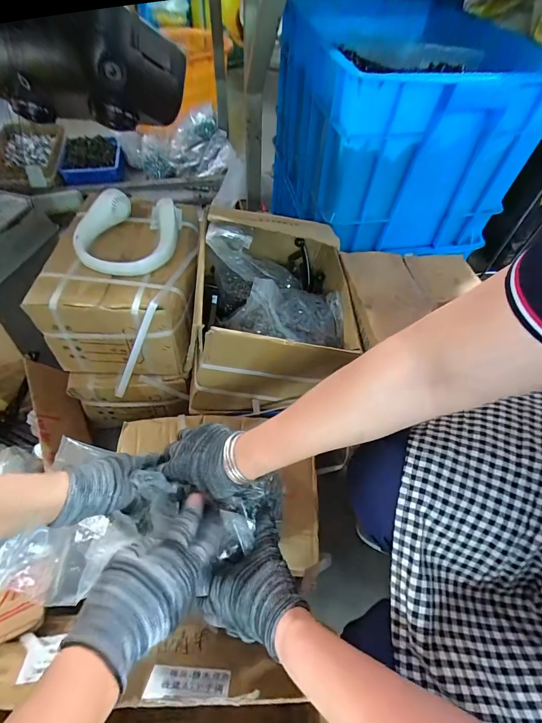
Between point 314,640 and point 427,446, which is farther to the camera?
point 427,446

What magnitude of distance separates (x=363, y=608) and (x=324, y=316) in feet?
1.620

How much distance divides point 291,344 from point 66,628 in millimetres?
438

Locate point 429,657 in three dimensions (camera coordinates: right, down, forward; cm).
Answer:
(13.0, 24.2, 28.0)

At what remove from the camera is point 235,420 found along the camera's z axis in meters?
0.600

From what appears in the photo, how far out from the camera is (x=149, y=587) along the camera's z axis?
279 mm

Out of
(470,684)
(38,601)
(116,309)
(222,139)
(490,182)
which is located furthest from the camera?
(222,139)

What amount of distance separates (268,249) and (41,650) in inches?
24.97

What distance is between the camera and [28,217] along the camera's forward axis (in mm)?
1013

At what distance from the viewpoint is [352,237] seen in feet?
2.144

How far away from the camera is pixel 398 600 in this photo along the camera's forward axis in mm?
306

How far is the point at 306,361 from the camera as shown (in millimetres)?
496

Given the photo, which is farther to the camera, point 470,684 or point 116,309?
point 116,309

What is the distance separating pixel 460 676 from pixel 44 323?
2.139 feet

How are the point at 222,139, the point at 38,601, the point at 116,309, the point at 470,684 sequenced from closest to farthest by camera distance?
the point at 470,684
the point at 38,601
the point at 116,309
the point at 222,139

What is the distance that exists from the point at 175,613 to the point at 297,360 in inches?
12.55

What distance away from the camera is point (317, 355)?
485 mm

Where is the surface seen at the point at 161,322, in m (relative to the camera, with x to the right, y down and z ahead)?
(-0.176, -0.063, 0.550)

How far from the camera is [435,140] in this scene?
1.740ft

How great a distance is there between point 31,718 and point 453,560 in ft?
1.116

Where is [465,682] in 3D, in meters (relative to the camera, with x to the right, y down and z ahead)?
(0.154, 0.255, 0.272)

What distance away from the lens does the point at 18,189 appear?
1164mm
